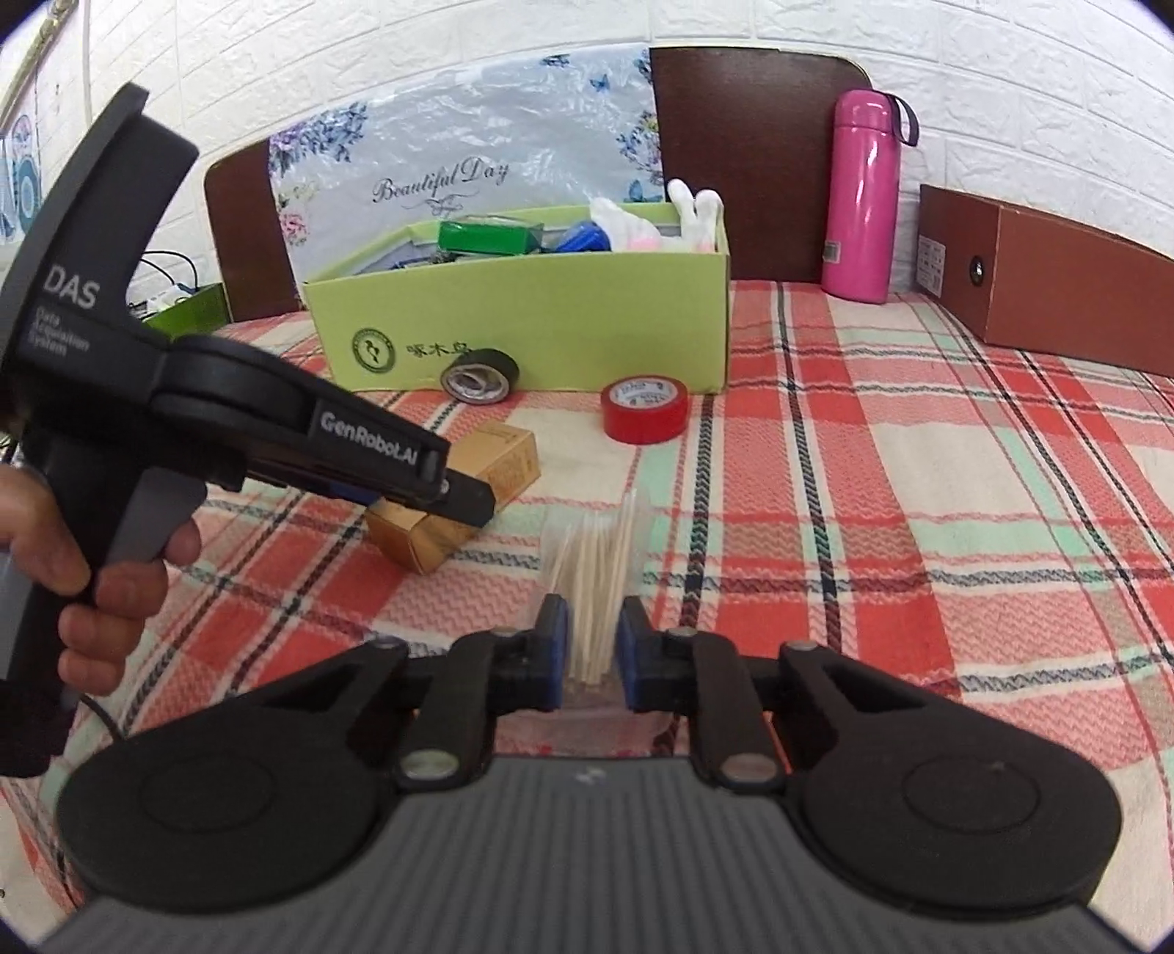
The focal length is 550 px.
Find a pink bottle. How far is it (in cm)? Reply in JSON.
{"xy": [866, 147], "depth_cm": 35.7}
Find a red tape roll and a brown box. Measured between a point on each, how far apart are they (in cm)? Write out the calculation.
Red tape roll: pixel (646, 409), depth ≈ 27.3 cm
Brown box: pixel (495, 452), depth ≈ 23.8 cm
Gap in the image plane ≈ 7.3 cm
Depth gap = 27.3 - 23.8 = 3.5 cm
Distance = √(gap in the image plane² + depth gap²) = √(7.3² + 3.5²) = 8.1 cm
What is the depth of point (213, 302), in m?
0.658
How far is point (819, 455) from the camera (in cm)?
25.4
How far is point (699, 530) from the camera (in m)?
0.219
